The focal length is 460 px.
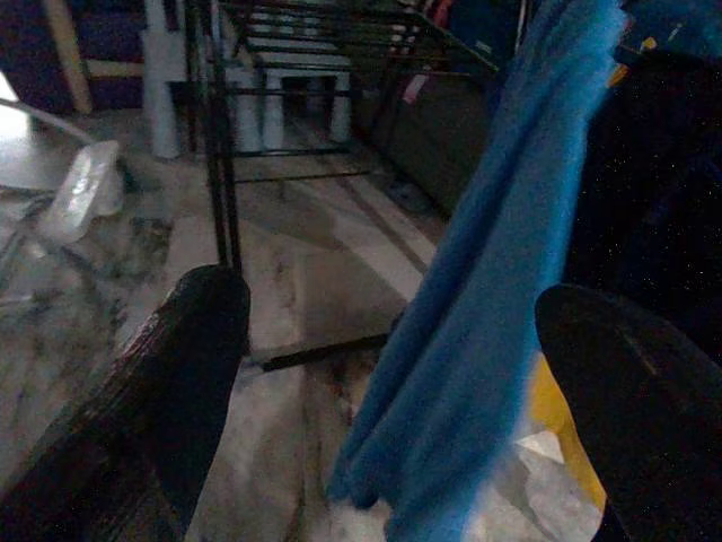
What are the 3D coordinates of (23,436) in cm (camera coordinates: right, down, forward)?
(-50.0, 24.3, 66.8)

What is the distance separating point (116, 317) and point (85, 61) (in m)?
0.787

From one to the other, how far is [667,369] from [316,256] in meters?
0.998

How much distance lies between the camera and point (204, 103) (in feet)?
2.075

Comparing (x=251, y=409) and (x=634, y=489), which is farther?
(x=251, y=409)

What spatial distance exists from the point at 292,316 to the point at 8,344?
48.0 centimetres

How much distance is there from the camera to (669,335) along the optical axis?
73mm

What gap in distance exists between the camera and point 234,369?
0.093 meters

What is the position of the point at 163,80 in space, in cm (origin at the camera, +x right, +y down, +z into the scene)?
(-50.7, -47.5, 114.7)

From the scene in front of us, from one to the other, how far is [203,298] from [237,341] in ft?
0.057

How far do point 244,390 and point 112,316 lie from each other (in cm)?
28.9

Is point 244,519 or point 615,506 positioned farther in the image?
point 244,519

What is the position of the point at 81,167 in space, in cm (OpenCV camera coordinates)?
(-55.0, -19.8, 88.7)

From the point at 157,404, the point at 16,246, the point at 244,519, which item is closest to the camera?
the point at 157,404

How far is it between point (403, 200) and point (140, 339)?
1229mm

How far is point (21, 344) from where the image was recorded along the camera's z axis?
771 mm

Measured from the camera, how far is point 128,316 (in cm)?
84.3

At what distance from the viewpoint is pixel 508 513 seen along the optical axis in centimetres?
69.4

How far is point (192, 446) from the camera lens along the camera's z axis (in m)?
0.071

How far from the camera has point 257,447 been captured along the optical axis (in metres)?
0.716

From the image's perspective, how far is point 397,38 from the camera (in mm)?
1077

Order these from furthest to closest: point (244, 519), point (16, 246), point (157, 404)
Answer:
point (16, 246) > point (244, 519) > point (157, 404)
